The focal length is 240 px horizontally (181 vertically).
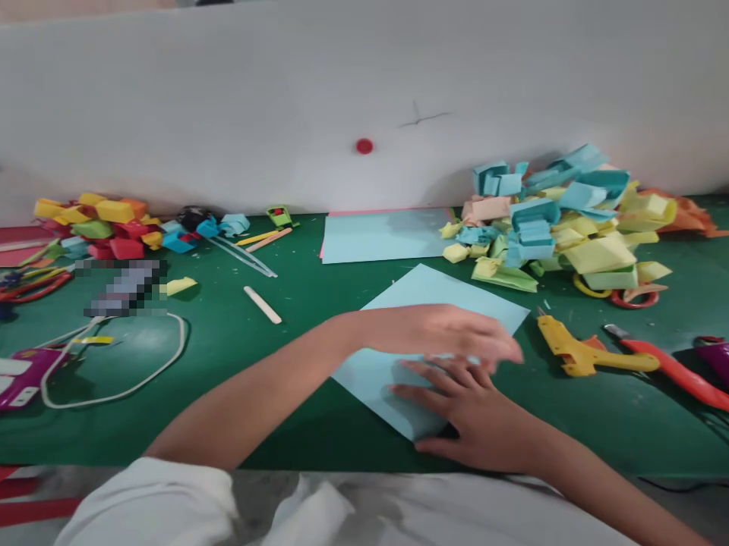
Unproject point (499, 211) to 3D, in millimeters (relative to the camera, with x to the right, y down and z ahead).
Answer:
(246, -148, 439)

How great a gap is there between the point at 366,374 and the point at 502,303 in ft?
0.857

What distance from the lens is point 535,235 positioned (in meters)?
0.376

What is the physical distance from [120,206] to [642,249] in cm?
106.5

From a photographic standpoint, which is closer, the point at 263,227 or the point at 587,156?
the point at 587,156

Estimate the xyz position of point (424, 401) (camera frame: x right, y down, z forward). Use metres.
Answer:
(0.069, 0.195, 0.273)

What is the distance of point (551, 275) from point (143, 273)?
0.774m

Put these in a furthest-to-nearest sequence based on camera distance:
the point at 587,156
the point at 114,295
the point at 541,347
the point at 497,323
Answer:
the point at 114,295
the point at 587,156
the point at 541,347
the point at 497,323

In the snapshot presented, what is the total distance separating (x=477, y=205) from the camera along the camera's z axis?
1.527 feet

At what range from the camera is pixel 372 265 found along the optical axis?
48.1cm

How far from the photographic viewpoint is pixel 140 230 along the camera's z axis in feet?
1.809

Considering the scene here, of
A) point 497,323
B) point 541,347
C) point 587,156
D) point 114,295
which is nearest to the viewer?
point 497,323

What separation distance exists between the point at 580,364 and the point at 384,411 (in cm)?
26.0

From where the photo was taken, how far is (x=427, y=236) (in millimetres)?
530

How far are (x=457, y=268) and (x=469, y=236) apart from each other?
9.0 cm

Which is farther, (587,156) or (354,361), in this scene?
(587,156)

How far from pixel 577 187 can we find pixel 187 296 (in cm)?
70.3

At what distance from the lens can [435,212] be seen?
603 mm

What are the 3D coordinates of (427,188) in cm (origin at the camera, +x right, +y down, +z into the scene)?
(15.0, -26.5, 57.6)

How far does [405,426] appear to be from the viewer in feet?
0.900

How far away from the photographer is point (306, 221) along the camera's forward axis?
60.6 cm

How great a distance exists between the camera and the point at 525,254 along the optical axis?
389 mm
